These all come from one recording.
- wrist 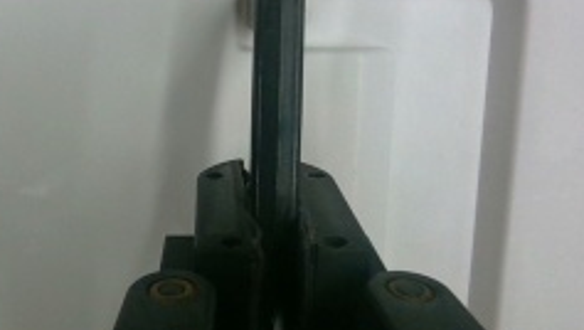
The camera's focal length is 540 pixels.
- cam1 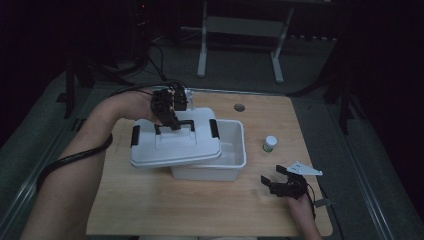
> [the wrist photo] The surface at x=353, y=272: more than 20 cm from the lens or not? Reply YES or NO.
NO
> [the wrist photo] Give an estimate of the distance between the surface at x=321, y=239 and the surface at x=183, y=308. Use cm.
2.5 cm
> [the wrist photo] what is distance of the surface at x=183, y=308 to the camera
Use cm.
6.9 cm
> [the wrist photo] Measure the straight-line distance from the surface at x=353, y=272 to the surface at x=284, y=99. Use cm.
2.9 cm
